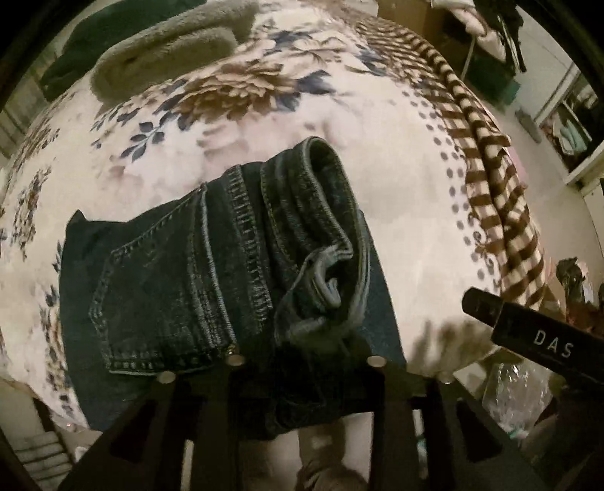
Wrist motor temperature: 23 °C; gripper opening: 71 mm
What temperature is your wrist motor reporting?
My wrist motor is reporting 23 °C.
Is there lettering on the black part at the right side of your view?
Yes, it reads "DAS".
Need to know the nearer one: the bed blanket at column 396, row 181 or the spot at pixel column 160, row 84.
When the bed blanket at column 396, row 181 and the spot at pixel column 160, row 84 are compared by distance to the camera, the closer is the bed blanket at column 396, row 181.
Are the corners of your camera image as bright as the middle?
No, the corners are darkened, with black in the top ones.
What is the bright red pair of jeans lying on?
The jeans are dark blue, not red; they're on a floral bedspread.
